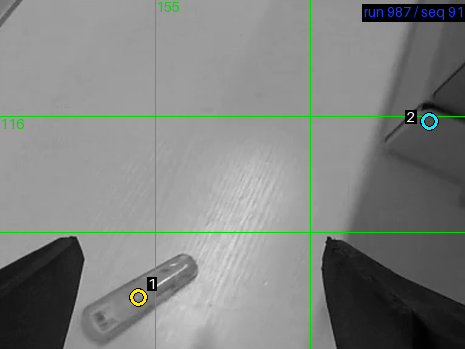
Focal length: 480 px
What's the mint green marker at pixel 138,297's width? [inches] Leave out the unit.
1.0
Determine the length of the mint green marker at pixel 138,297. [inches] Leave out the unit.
3.5
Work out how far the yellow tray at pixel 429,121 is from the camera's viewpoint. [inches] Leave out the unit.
13.5
